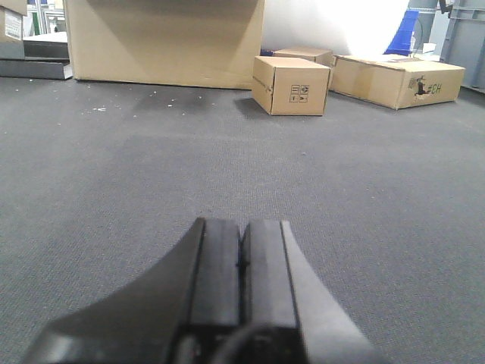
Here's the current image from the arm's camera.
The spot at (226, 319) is 14.2 cm above the work surface.
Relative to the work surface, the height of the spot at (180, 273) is 14.4 cm.
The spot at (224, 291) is 14.2 cm above the work surface.
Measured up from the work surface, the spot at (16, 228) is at 0.0 cm.
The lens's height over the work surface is 20.2 cm.
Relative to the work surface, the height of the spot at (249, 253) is 14.2 cm.
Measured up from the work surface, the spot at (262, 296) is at 14.3 cm.
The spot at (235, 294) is 14.1 cm above the work surface.
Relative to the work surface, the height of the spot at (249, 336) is 14.2 cm.
